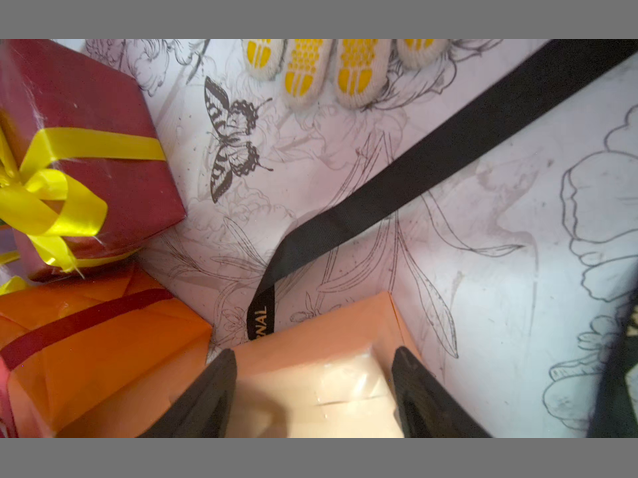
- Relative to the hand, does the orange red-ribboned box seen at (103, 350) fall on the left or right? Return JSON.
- {"value": "left"}
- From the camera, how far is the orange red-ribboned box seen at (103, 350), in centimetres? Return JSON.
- {"value_cm": 16.1}
